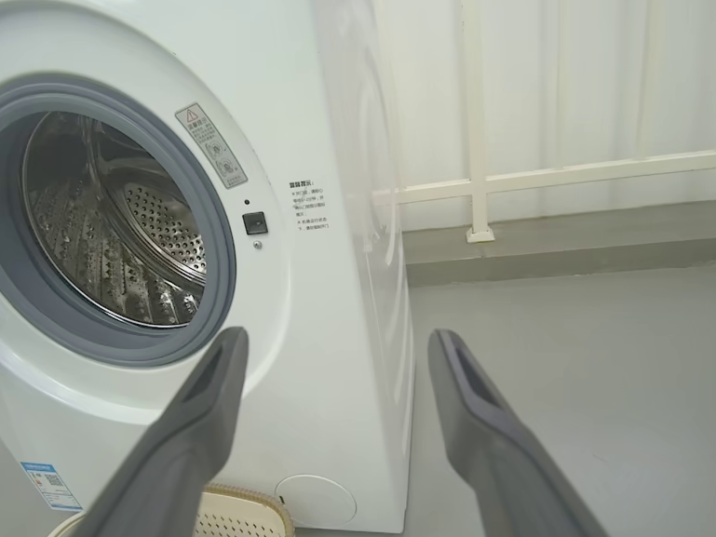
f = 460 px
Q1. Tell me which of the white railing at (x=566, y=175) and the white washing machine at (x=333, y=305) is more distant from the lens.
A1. the white railing

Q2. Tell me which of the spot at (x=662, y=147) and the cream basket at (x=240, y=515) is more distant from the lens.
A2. the spot at (x=662, y=147)

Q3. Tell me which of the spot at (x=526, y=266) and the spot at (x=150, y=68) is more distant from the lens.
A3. the spot at (x=526, y=266)

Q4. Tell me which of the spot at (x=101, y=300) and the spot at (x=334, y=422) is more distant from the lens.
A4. the spot at (x=101, y=300)

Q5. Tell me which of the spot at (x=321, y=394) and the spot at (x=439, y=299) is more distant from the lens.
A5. the spot at (x=439, y=299)

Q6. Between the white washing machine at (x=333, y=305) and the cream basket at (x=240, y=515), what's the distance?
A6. roughly 30.6 centimetres

